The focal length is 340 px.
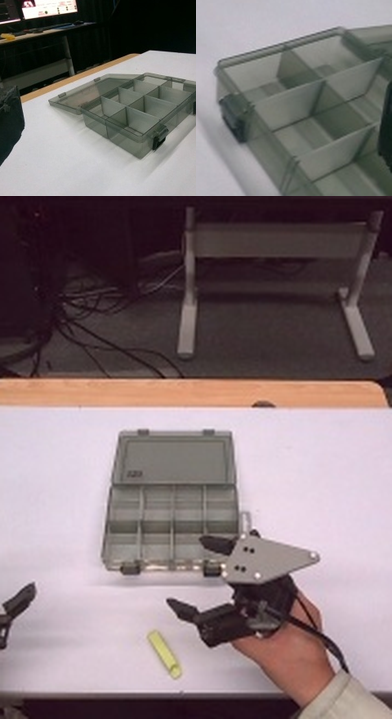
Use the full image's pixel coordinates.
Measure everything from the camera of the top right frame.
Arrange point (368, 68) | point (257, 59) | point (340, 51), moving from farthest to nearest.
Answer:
point (340, 51) > point (368, 68) > point (257, 59)

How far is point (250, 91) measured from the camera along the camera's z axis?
0.951 ft

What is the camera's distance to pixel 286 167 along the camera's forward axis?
0.209m

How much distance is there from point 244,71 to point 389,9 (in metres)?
0.255

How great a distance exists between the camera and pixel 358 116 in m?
0.244

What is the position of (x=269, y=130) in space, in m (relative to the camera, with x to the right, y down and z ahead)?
(-0.016, 0.020, 0.212)

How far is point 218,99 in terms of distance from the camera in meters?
0.269

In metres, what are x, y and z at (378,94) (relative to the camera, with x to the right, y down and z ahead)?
(0.070, -0.003, 0.316)

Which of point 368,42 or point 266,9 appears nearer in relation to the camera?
point 368,42

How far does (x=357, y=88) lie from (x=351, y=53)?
3.7 cm

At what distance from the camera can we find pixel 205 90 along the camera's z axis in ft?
0.924

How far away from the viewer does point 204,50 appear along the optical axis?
1.050 ft

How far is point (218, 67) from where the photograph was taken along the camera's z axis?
245 mm

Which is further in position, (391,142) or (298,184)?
(298,184)

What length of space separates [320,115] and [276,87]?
4.8 cm

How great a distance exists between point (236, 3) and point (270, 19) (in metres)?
0.048

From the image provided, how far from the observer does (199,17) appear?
359mm
